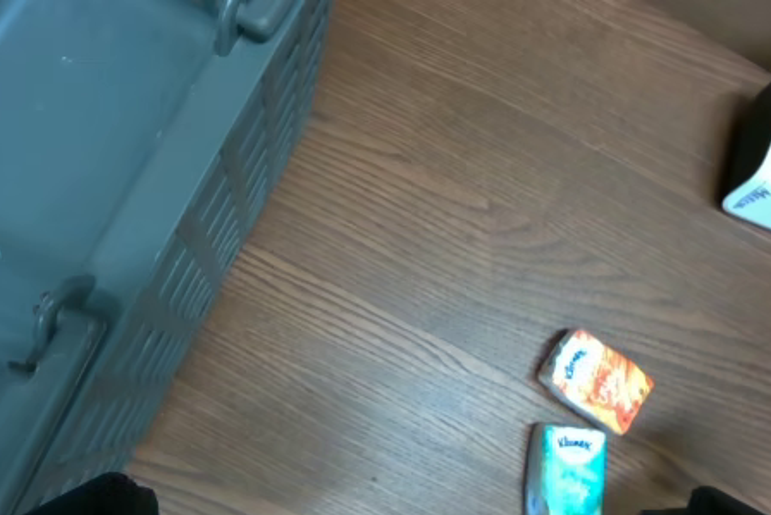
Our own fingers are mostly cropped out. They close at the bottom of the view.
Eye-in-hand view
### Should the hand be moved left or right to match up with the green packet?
right

